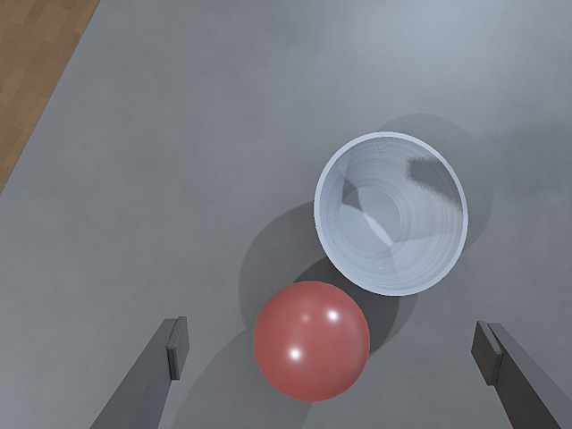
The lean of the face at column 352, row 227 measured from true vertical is 90 deg.
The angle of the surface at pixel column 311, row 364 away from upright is 67 deg.
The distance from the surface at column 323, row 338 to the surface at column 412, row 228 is 0.116 m.
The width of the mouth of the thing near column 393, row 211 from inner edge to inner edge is 0.094 m.
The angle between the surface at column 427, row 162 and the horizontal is 62 deg.
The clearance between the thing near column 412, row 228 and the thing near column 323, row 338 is 0.007 m.
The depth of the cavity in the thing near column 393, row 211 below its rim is 0.037 m.
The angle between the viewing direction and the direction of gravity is 15 deg.
